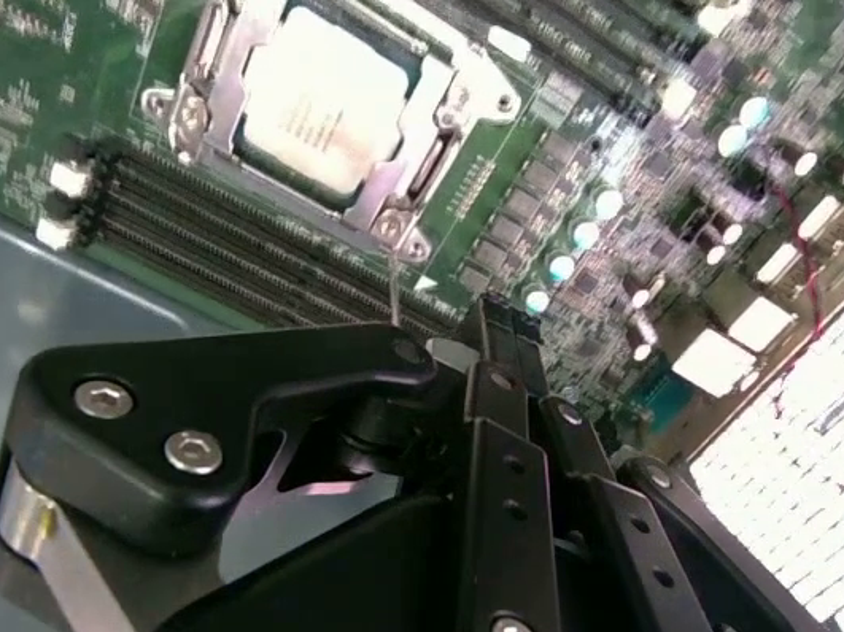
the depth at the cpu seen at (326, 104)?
about 18.8 centimetres
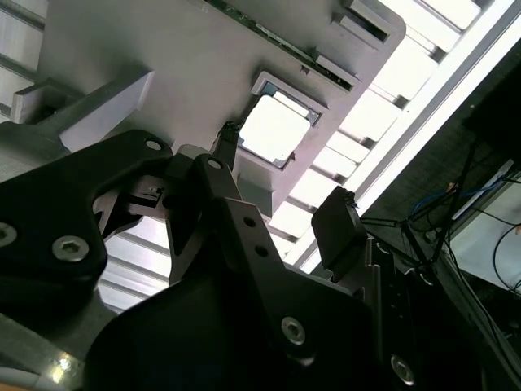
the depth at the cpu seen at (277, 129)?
about 24.1 centimetres
